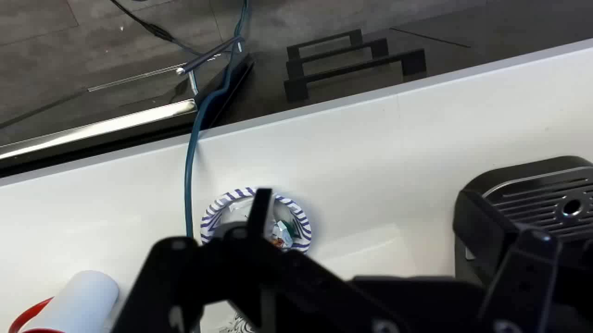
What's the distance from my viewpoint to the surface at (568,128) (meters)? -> 0.450 meters
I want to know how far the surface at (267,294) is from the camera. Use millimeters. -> 95 millimeters
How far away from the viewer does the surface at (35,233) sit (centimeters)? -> 49.5 centimeters
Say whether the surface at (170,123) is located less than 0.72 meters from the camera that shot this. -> yes
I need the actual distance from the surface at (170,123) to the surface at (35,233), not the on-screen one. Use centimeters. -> 25.4 centimeters
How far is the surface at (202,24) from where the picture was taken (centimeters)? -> 160.3 centimeters
